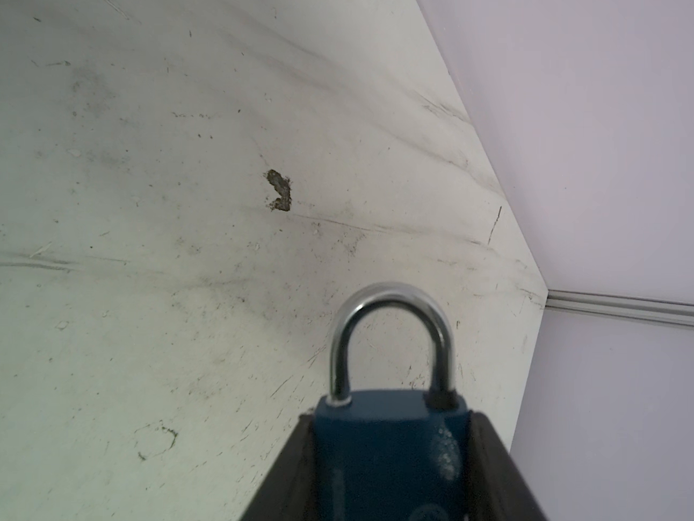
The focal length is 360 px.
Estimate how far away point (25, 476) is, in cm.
17.7
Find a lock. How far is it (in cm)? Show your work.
Position in the image: (390, 439)
Opposite edges: (313, 420), (468, 420)
Size in the image = 468 − 313 = 155 px
True size ≈ 3.6 cm
Distance from the camera = focal length × true size / size in the image = 360 × 3.6 / 155 = 8.4 cm
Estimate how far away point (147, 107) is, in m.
0.216
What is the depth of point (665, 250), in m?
0.567
